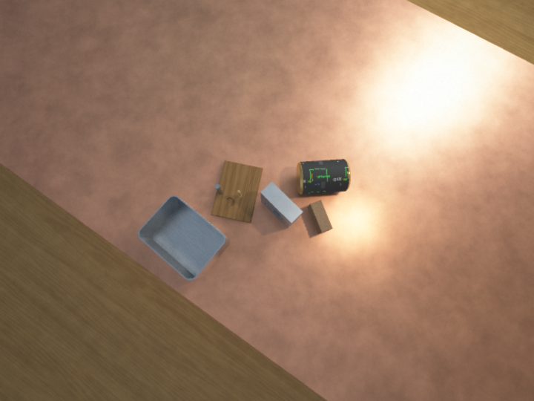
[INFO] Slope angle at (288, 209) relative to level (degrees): 0 deg
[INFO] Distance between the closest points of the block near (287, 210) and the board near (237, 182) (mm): 13 millimeters
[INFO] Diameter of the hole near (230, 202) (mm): 22 millimeters
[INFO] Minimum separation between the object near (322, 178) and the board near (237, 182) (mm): 80 millimeters
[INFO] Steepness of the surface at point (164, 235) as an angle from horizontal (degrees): 0 deg
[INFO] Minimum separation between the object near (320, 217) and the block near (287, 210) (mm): 31 millimeters
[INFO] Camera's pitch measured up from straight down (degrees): 13 deg
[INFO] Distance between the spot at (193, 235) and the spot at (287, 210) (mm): 231 millimeters
